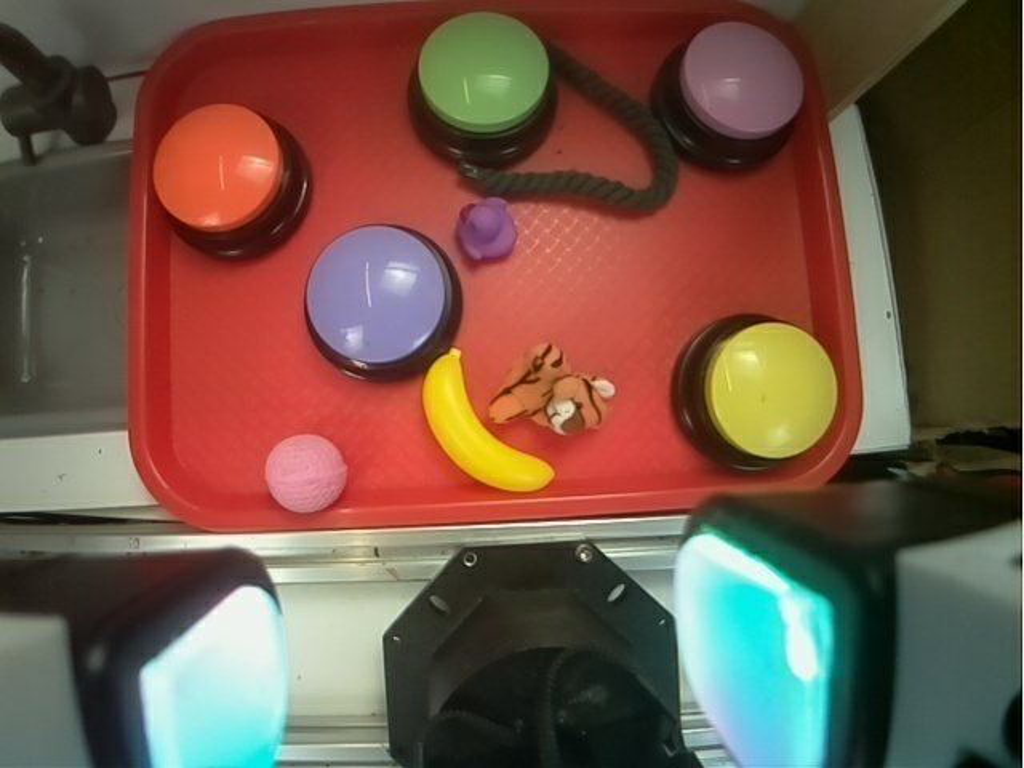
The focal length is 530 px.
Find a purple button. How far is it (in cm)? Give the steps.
Location: (381, 298)
Opposite edges: (306, 302), (461, 302)
Size in the image = 461 - 306 = 155 px
Physical size ≈ 8.2 cm
Depth = focal length · physical size / size in the image = 530 · 8.2 / 155 = 28.0 cm
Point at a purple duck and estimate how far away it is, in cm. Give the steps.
Location: (485, 231)
Opposite edges: (476, 202), (495, 259)
Size in the image = √((495 - 476)² + (259 - 202)²) = 60 px
Physical size ≈ 3.2 cm
Depth = focal length · physical size / size in the image = 530 · 3.2 / 60 = 28.3 cm
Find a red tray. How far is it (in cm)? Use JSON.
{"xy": [224, 482], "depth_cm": 28.9}
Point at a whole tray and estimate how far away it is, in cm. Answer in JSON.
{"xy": [224, 344], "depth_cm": 29.5}
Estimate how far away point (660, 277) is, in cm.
30.4
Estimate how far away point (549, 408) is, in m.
0.278
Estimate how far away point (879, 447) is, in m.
0.306
